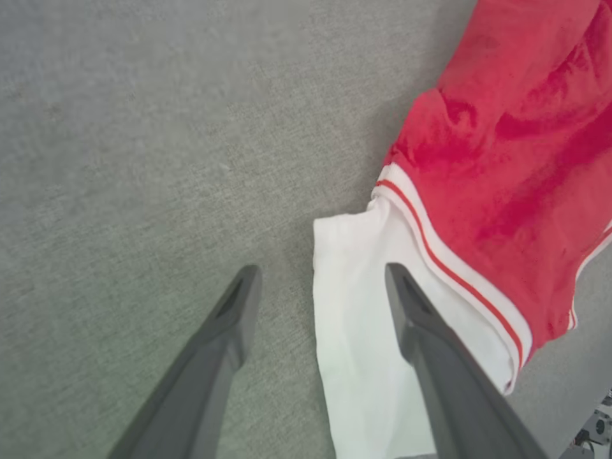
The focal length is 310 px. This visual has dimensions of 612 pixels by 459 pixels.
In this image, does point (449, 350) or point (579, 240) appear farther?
point (579, 240)

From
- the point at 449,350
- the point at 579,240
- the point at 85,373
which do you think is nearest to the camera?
the point at 449,350

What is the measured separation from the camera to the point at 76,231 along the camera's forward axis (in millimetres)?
143

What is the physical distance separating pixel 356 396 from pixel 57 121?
7.61 inches

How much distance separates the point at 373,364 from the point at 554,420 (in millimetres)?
171

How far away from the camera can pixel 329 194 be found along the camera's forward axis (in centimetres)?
17.5

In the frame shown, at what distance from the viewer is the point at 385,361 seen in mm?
151

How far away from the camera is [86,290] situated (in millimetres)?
140

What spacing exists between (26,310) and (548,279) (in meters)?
0.252

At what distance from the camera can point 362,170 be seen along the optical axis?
18.2cm

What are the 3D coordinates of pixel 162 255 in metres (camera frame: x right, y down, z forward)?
(-0.066, 0.012, 0.150)

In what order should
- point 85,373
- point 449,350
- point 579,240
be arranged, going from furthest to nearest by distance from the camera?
point 579,240, point 85,373, point 449,350

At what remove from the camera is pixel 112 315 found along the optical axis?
14.1 cm

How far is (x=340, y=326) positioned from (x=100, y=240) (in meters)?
0.116

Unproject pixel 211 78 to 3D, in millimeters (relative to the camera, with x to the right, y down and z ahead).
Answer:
(-51, -82, 172)

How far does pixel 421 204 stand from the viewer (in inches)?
6.54

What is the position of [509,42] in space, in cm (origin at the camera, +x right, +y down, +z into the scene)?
(11.7, -10.8, 16.8)

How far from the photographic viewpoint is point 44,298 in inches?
5.36

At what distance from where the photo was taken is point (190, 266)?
152 millimetres

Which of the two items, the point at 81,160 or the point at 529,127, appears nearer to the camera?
the point at 81,160

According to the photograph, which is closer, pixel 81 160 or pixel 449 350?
pixel 449 350

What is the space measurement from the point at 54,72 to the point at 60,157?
45mm

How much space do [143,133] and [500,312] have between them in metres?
0.202
